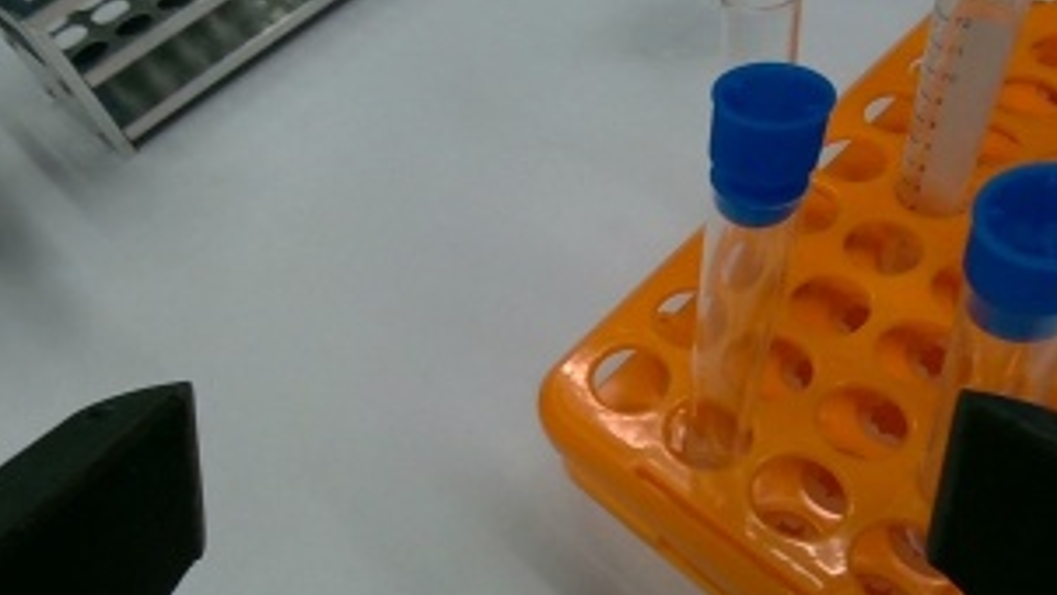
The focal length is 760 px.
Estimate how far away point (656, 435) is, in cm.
16.7
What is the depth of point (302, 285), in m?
0.288
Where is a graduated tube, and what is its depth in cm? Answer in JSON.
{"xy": [953, 82], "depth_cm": 15.9}
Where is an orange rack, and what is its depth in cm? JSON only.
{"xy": [792, 530], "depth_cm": 15.1}
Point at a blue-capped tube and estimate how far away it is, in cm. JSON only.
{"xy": [771, 96], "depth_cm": 10.4}
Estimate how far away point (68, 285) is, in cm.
31.8
